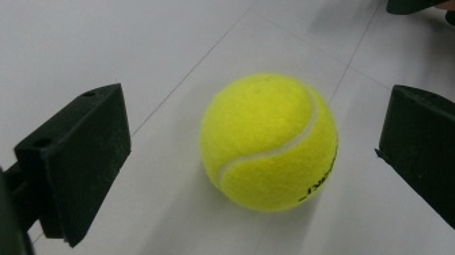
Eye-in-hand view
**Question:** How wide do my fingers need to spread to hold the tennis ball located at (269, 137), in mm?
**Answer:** The width across the tennis ball located at (269, 137) works out to 61 mm.

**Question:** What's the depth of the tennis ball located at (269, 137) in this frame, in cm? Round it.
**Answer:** The depth of the tennis ball located at (269, 137) is 12 cm.

